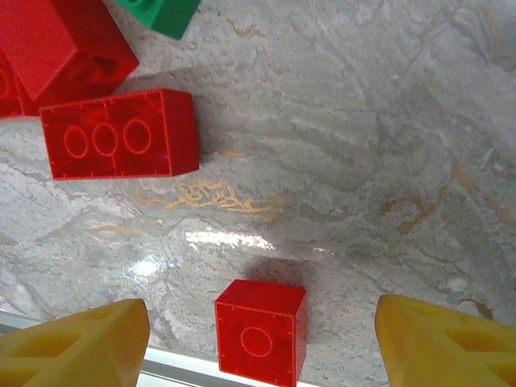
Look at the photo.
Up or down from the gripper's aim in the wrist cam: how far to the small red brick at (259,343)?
I'd say 2.9cm down.
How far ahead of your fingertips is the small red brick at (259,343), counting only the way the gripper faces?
1.4cm in the pointing direction.
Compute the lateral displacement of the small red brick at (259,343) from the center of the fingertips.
About 0.1cm left.
